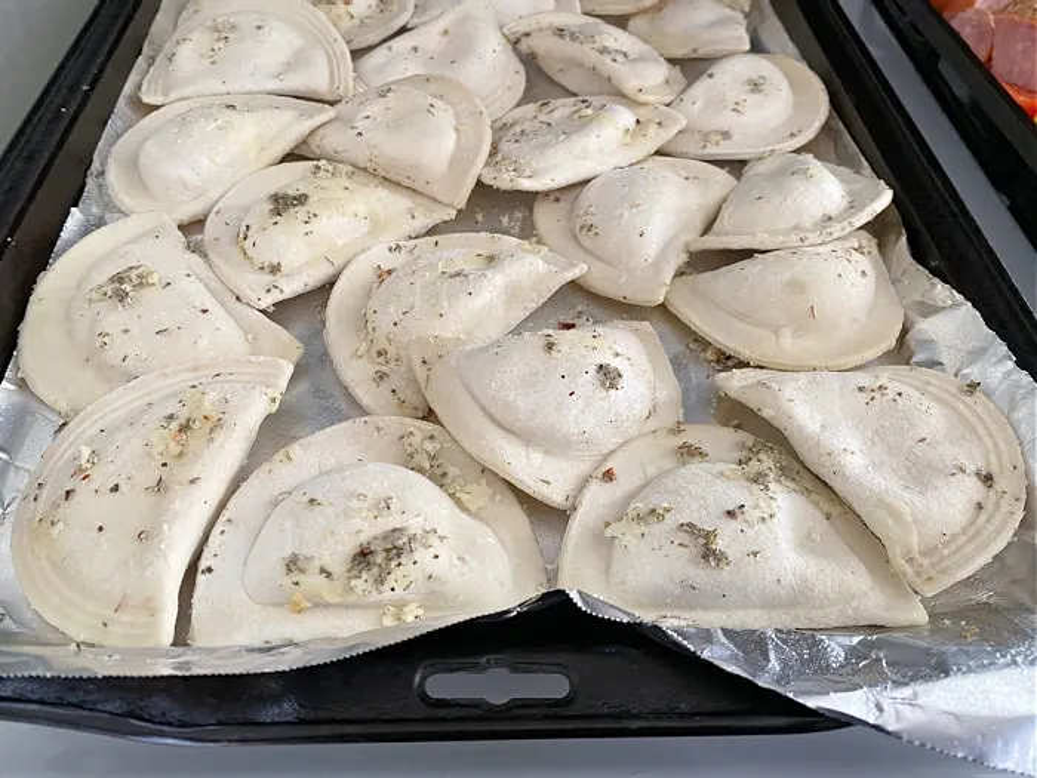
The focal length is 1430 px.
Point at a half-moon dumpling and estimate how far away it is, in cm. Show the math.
Location: (725, 540)
Endpoints: (577, 504), (917, 599)
Apparent span = √((917 - 577)² + (599 - 504)²) = 353 px
Physical span ≈ 11.4 cm
Distance = focal length × physical span / apparent span = 1430 × 11.4 / 353 = 46.2 cm
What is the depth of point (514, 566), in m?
0.468
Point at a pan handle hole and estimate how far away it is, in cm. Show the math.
Location: (497, 686)
Endpoints: (422, 686), (571, 686)
Apparent span = 571 - 422 = 149 px
Physical span ≈ 4.5 cm
Distance = focal length × physical span / apparent span = 1430 × 4.5 / 149 = 43.2 cm
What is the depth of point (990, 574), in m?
0.461
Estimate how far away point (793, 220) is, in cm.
55.7
